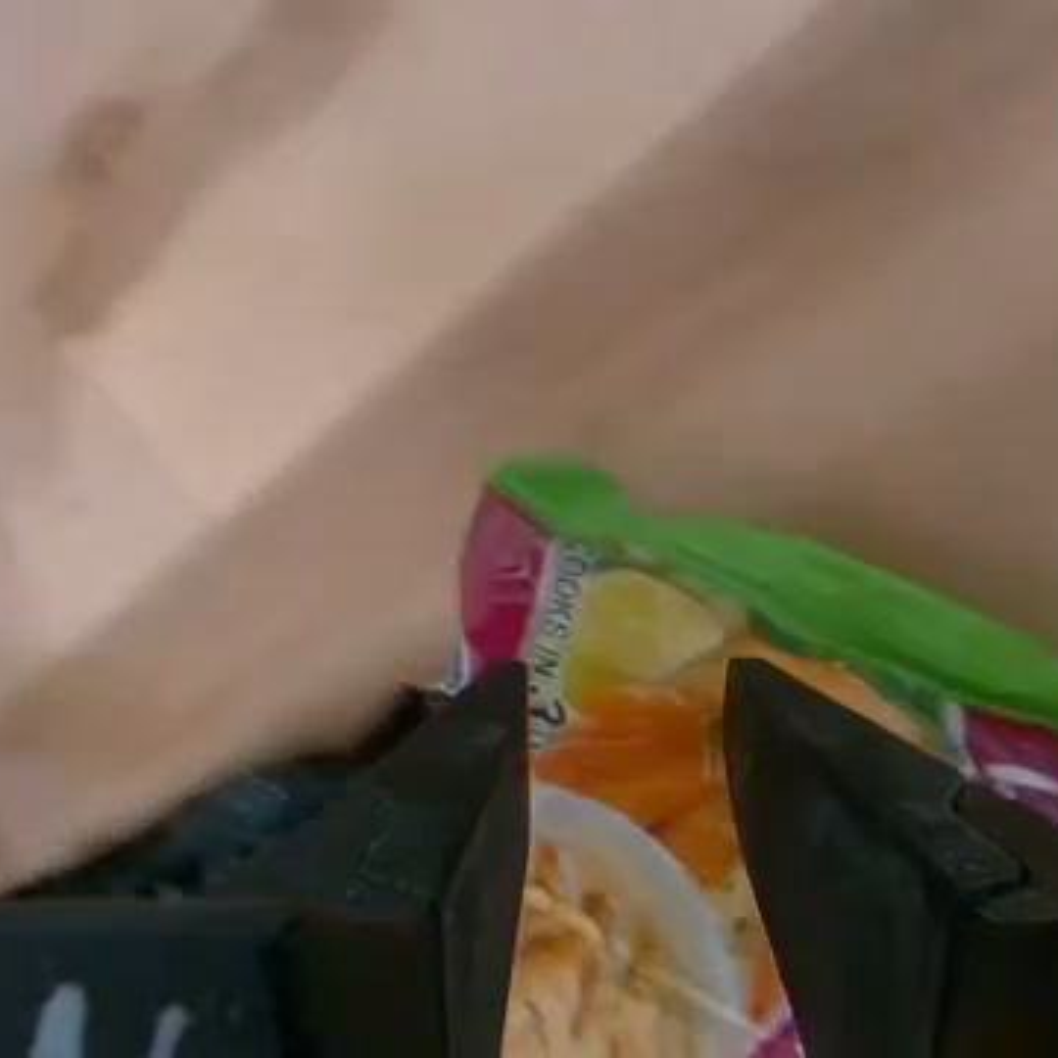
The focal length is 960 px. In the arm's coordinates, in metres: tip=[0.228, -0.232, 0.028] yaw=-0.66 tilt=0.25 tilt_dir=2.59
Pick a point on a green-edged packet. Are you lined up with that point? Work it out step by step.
Green-edged packet: at (886, 662)
Where the gripper would land: (632, 696)
Offset right in the image ≈ 0.030 m
Offset up in the image ≈ -0.001 m
Image right, in the arm's axes = (cos(yaw), sin(yaw)) = (cos(-0.66), sin(-0.66)) = (0.790, -0.613)
Image up, in the arm's axes = (-sin(yaw), cos(yaw)) = (0.613, 0.790)
Move = offset right * image right + offset up * image up = 0.030 * (0.790, -0.613) + (-0.001) * (0.613, 0.790) = (0.023, -0.019) m
Goal = tip + move = (0.228, -0.232) + (0.023, -0.019) = (0.251, -0.251) m
Length of the move = sqrt(0.023^2 + (-0.019)^2) = 0.030 m
Lined up (within 0.02 m)? 0.030 >= 0.02, so no
